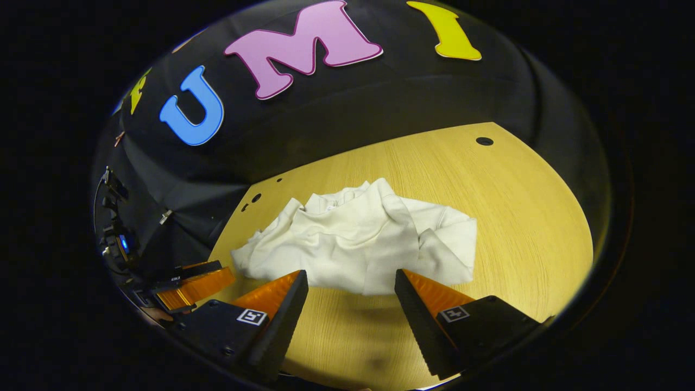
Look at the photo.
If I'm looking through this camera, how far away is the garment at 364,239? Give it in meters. 0.318 meters
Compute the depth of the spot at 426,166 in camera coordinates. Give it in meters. 0.416 meters
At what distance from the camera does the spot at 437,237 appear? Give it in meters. 0.233 meters
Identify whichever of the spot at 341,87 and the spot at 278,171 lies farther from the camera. the spot at 278,171
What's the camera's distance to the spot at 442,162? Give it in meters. 0.403 meters
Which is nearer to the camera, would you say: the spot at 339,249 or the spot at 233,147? the spot at 339,249
